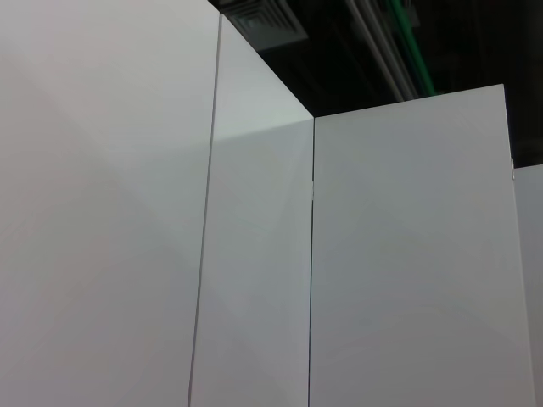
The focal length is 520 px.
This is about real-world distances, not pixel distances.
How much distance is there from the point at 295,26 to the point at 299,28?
3.2 cm

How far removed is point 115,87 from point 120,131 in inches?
1.84

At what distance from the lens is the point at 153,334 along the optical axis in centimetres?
58.8

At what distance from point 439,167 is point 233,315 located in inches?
19.64

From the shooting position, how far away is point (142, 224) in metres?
0.582

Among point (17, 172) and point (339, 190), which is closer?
point (17, 172)

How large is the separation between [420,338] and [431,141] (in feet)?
1.216

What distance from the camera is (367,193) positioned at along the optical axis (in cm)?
100.7

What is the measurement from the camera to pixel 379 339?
3.046ft

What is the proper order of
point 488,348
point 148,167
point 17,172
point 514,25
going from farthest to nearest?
1. point 514,25
2. point 488,348
3. point 148,167
4. point 17,172

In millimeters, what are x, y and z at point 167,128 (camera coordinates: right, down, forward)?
(-120, -95, 633)

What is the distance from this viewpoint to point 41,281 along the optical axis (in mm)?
465

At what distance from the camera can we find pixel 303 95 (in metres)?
3.707

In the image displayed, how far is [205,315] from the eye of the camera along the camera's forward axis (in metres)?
0.676

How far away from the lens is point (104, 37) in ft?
1.813

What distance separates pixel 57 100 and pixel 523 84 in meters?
4.194

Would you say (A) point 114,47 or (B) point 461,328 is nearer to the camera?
(A) point 114,47

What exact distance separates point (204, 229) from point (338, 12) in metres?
2.734

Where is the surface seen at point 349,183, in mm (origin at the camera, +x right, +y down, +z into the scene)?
(165, -44, 1024)

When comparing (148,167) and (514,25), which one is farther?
(514,25)

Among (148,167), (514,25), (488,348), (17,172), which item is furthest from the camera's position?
(514,25)

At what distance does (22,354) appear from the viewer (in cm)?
44.5

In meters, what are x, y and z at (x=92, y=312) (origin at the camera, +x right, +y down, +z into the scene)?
(-0.171, 0.105, 0.512)
